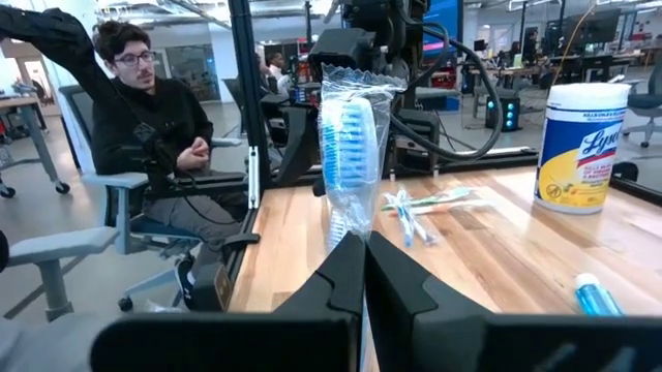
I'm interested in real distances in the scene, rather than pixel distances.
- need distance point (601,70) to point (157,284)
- 5.91 m
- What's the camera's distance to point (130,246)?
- 1.44 m
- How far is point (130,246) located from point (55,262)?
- 0.72 m
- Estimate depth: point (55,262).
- 0.76 m
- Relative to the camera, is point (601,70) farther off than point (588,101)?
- yes
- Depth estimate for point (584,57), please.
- 4.67 m
